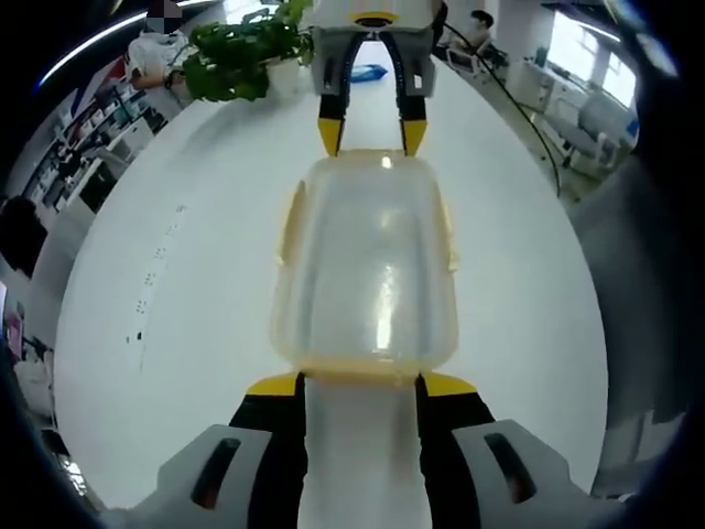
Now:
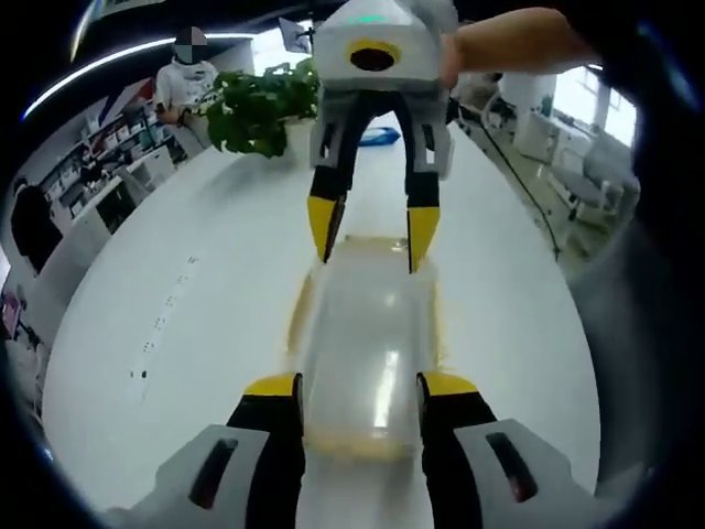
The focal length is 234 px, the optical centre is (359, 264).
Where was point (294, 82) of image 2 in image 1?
[274, 24]
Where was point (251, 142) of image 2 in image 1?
[232, 90]
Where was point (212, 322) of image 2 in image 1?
[202, 264]
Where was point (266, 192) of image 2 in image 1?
[250, 132]
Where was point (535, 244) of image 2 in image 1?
[533, 173]
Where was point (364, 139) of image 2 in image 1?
[353, 75]
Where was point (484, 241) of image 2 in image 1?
[481, 166]
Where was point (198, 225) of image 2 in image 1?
[183, 175]
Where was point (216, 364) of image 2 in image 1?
[209, 306]
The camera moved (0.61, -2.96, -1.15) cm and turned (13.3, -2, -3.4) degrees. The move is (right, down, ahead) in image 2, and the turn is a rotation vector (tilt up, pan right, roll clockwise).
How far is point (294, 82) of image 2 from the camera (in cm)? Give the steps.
Match in image 1: (274, 24)
Lens distortion: too large to triangulate
Depth by eye ≈ 39.4 cm
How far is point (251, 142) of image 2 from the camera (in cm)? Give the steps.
Match in image 1: (232, 90)
Lens distortion: too large to triangulate
Depth by eye ≈ 46.7 cm
